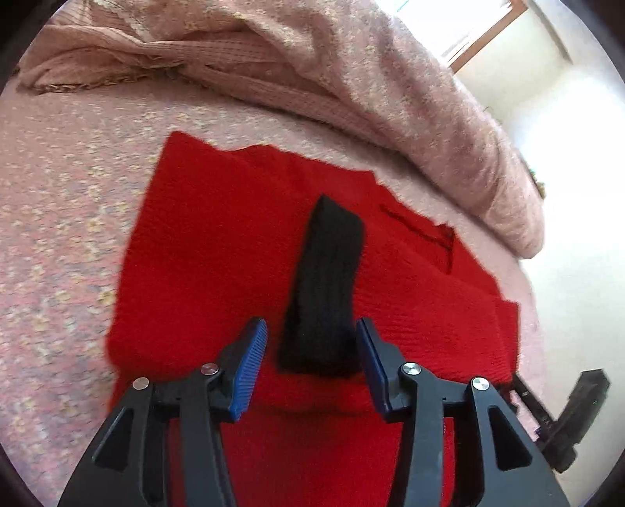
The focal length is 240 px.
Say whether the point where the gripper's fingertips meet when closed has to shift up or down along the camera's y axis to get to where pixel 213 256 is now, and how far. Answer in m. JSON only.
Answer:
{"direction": "up", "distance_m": 0.038}

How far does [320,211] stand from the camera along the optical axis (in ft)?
0.47

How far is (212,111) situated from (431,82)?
0.711 ft

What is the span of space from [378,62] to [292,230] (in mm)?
185

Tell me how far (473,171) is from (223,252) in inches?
13.28

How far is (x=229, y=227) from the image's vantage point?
12.4cm

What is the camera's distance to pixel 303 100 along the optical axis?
0.20 m

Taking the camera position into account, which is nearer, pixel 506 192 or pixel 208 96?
pixel 208 96

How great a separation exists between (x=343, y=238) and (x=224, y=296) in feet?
0.25

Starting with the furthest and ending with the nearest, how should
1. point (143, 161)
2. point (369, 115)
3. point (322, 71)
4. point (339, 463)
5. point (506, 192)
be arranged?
point (506, 192) > point (369, 115) > point (322, 71) > point (143, 161) > point (339, 463)

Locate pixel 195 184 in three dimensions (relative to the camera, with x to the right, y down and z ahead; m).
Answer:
(-0.068, -0.045, 0.123)

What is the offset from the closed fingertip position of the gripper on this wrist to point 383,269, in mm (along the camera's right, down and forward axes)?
(44, -30, 16)

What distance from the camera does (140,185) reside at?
12.1 centimetres

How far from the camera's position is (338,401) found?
0.368 ft

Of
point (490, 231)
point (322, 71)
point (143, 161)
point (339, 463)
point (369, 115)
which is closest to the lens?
point (339, 463)

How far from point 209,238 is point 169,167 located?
55mm

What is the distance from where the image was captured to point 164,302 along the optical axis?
102mm

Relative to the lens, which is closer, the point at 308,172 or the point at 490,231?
the point at 308,172

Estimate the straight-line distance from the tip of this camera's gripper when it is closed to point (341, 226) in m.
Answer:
0.06

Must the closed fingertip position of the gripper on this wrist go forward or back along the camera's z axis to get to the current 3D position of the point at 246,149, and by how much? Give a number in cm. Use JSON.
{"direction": "forward", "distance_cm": 2.9}

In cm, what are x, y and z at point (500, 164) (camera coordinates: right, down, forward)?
(28.9, -14.9, 26.3)

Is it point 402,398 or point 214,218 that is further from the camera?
point 214,218

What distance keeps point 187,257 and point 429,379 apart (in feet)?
0.40

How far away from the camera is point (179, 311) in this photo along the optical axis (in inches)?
4.08

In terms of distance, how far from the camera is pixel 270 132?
0.19 metres

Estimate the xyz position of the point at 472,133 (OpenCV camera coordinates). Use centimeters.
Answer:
(19.9, -16.0, 21.8)

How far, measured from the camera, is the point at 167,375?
0.289 feet
